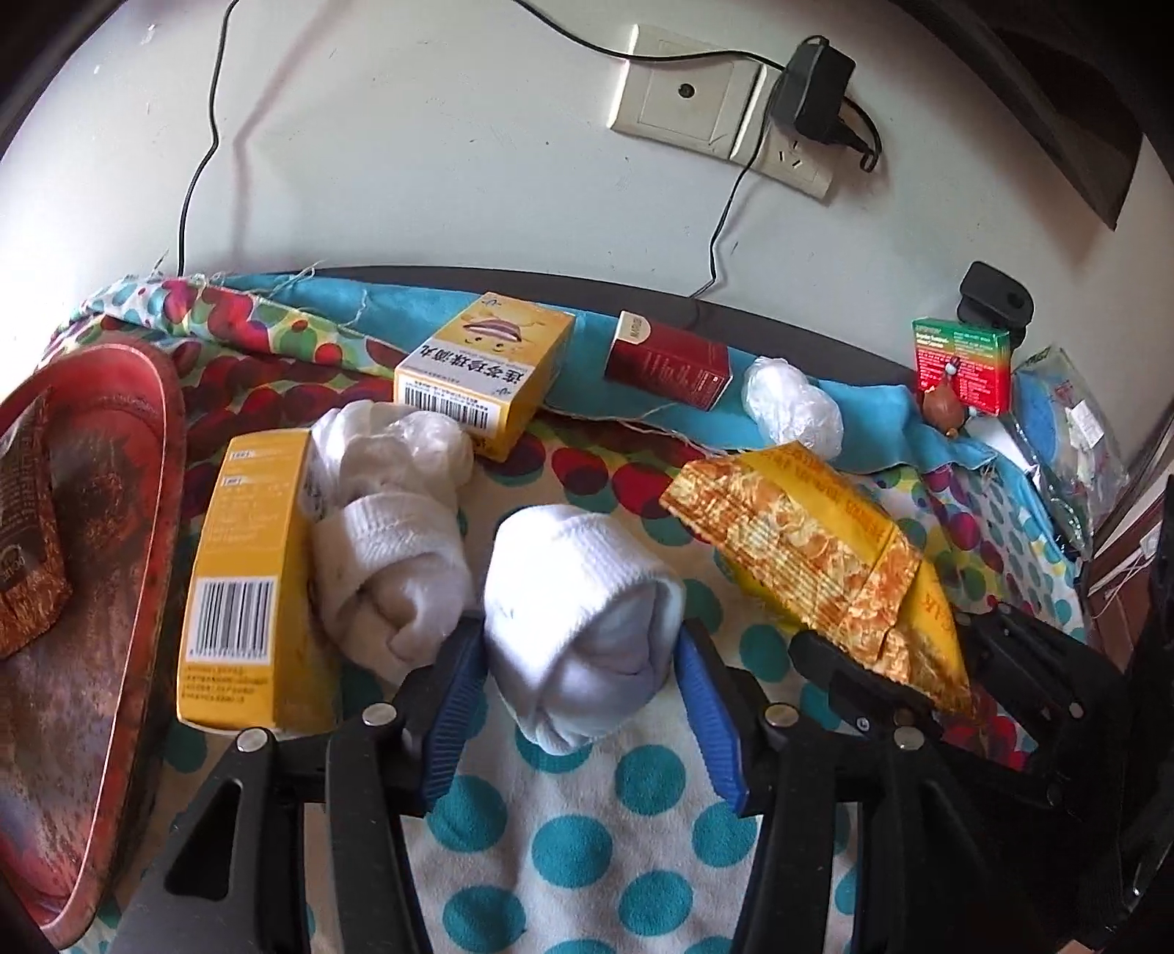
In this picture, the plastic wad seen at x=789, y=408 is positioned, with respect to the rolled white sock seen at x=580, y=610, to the right.
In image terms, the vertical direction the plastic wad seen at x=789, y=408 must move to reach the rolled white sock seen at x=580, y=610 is down.
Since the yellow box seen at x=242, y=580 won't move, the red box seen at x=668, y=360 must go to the left in the image to meet it.
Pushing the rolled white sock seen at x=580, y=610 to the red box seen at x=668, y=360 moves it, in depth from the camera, farther
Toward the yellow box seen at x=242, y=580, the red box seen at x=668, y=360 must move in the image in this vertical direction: down.
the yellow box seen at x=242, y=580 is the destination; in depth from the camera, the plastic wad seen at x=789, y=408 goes closer
